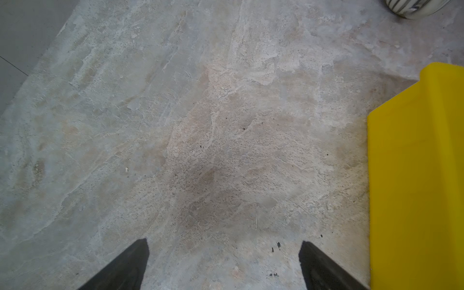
(1) alignment move for the bin at [413, 175], in metres? Roughly is fine.
Solution: 0.17 m right and 0.00 m up
(2) In the direction the fingers point, how far is the bin at [413, 175] ahead of the jaws, in metres? Roughly is fine.
Solution: 0.06 m
